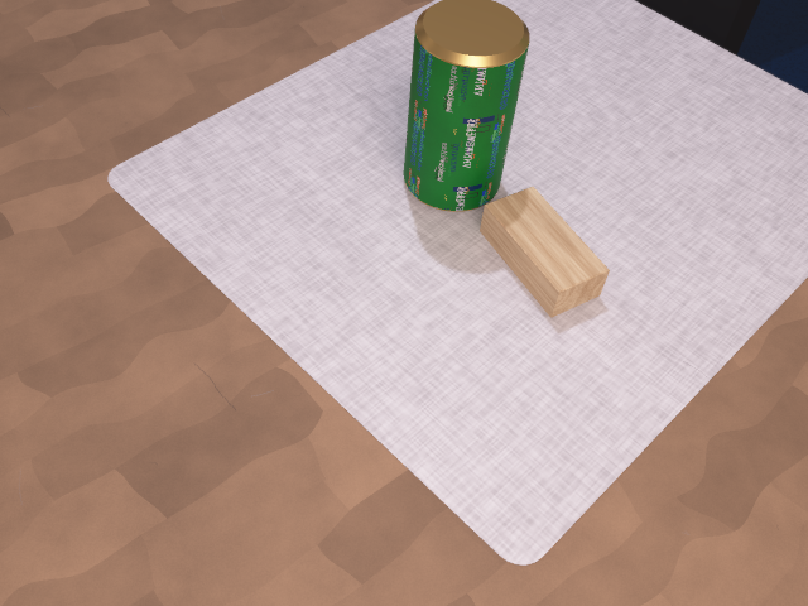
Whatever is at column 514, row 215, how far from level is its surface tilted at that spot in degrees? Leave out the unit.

0

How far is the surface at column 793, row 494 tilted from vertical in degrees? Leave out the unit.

90

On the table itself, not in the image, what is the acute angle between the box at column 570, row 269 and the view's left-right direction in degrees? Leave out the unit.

60

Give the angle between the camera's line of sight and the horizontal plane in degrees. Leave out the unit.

52

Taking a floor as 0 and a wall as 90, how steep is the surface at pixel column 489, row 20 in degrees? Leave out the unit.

0

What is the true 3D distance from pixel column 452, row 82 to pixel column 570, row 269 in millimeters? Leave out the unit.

128

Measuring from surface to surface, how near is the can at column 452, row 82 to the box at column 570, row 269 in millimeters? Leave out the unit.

15

